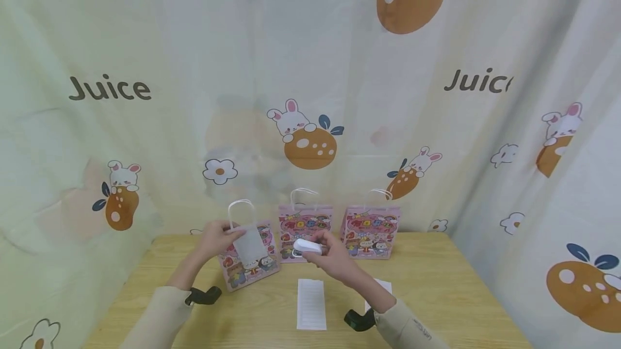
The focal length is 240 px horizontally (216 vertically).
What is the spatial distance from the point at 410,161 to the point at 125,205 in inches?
32.17

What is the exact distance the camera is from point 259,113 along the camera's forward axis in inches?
21.68

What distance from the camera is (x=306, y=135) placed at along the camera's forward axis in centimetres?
58.4

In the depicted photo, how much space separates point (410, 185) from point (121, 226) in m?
0.84

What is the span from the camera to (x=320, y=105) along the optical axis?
1.758 feet

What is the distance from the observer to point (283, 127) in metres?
0.57

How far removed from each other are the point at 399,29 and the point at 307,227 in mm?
552

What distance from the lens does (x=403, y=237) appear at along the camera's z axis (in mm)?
854

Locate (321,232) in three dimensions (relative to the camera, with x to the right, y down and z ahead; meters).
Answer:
(0.045, 0.135, 0.502)

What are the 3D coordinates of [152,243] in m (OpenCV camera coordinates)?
(-0.486, 0.251, 0.785)

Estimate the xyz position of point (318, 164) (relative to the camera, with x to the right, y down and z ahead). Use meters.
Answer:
(0.048, -0.031, 0.636)

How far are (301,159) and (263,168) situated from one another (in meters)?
0.11

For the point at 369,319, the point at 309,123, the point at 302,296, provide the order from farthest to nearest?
the point at 302,296 > the point at 309,123 > the point at 369,319

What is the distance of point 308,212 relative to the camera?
641 mm

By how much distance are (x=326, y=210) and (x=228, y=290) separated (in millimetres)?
357

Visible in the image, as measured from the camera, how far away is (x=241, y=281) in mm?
646

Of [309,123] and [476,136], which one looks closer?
[309,123]

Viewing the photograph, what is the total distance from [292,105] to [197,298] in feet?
1.57

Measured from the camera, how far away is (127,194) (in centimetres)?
66.5

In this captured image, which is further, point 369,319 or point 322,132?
point 322,132

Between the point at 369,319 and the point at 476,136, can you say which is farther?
the point at 476,136

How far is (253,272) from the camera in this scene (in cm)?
66.0

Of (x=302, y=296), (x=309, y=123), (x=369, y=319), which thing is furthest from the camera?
(x=302, y=296)
